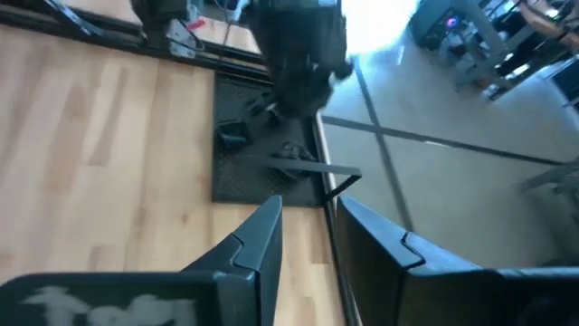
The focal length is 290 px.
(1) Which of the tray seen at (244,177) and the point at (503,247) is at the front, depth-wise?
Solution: the tray seen at (244,177)
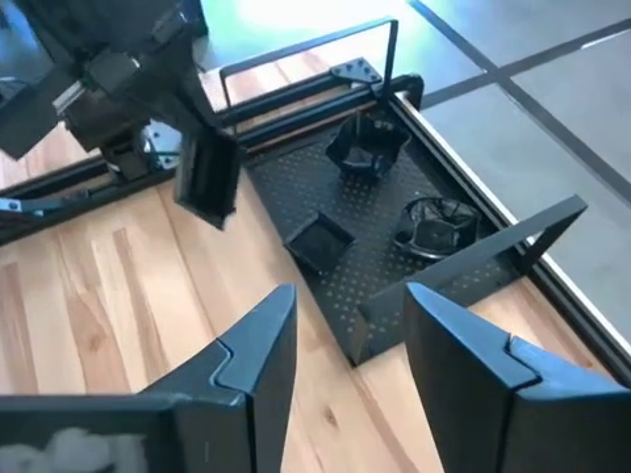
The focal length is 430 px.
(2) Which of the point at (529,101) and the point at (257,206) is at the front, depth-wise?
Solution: the point at (257,206)
